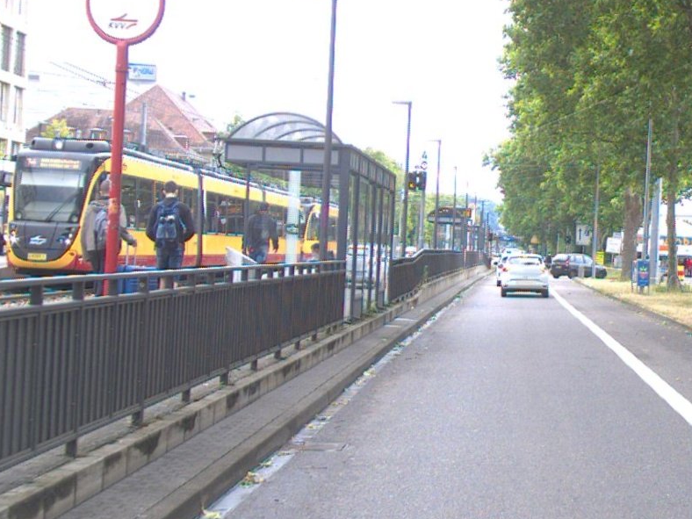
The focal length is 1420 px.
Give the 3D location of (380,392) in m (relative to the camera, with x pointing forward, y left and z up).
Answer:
(15.95, -0.39, -1.41)

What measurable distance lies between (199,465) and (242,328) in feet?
11.2

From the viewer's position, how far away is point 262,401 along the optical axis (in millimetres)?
13119

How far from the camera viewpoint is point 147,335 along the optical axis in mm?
9527

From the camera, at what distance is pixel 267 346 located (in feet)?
46.8

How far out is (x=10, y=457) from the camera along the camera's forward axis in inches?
278

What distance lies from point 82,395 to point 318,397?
6.06 metres

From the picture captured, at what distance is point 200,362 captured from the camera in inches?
443

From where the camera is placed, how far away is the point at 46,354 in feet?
24.5

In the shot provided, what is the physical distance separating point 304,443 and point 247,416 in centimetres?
61

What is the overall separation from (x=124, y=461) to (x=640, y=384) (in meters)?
9.79

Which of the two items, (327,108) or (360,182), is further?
(360,182)

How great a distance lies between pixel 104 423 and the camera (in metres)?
8.59

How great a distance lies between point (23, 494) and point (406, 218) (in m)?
28.1

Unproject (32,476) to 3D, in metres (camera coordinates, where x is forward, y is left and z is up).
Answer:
(7.54, 1.58, -1.05)

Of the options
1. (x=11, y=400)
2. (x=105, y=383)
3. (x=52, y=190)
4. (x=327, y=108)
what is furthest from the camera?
(x=52, y=190)

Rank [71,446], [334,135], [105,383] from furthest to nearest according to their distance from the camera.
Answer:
[334,135]
[105,383]
[71,446]

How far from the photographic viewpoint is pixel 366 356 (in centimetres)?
1935

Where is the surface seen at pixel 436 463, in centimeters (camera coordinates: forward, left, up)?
(1078, -68, -147)

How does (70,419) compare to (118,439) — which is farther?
(118,439)

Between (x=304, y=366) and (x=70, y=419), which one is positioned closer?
(x=70, y=419)

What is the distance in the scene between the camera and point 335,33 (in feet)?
65.7

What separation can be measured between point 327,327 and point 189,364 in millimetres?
8159
